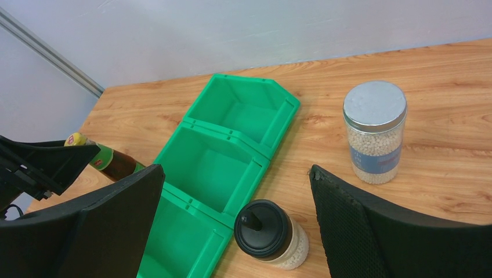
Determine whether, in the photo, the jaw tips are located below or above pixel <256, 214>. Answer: above
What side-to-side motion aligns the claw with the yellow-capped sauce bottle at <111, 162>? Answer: left by 21.8 cm
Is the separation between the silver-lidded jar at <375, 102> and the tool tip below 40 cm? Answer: yes
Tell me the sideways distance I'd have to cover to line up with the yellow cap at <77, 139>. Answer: left by 24.8 cm
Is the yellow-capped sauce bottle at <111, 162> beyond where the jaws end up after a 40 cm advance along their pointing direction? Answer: no
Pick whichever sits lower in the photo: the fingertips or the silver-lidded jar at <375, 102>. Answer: the fingertips
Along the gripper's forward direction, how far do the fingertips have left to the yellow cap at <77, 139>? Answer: 15.9 cm
